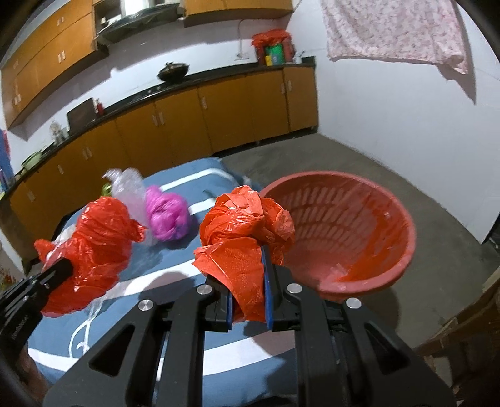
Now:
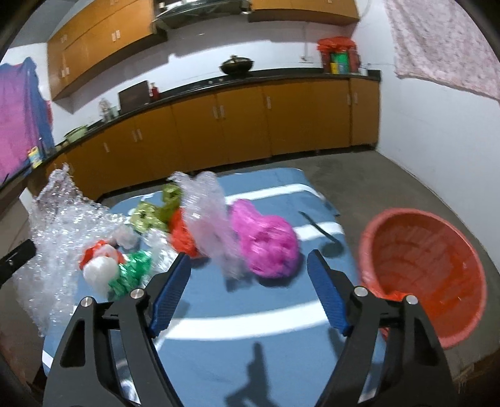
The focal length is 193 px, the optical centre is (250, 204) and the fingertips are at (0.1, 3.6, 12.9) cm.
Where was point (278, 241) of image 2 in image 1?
[171, 211]
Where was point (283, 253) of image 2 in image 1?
[174, 219]
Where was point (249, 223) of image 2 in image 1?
[152, 201]
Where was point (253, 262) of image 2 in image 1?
[154, 229]
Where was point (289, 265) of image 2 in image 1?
[181, 229]
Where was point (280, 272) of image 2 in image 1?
[172, 235]
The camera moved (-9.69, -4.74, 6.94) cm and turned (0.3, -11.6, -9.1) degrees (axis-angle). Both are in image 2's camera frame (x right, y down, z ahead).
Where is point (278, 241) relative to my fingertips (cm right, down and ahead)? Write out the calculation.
In image 1: (171, 211)
Lens distortion: too large to triangulate
Estimated depth: about 22.1 cm
Right of the camera: about 3.3 cm
Down from the camera: about 4.4 cm
From the fingertips = (right, down, depth) - fingertips = (3.3, 4.4, 22.1) - (0.1, 3.6, 12.9) = (3.2, 0.8, 9.2) cm
Is that point where the fingertips would close? no
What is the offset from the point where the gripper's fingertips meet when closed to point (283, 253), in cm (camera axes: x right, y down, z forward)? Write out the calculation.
In image 1: (174, 219)
Lens distortion: too large to triangulate
Estimated depth: about 21.4 cm
Right of the camera: about 3.8 cm
Down from the camera: about 5.7 cm
From the fingertips = (right, down, depth) - fingertips = (3.8, 5.7, 21.4) - (0.1, 3.6, 12.9) = (3.7, 2.1, 8.5) cm
Is that point where the fingertips would close? no
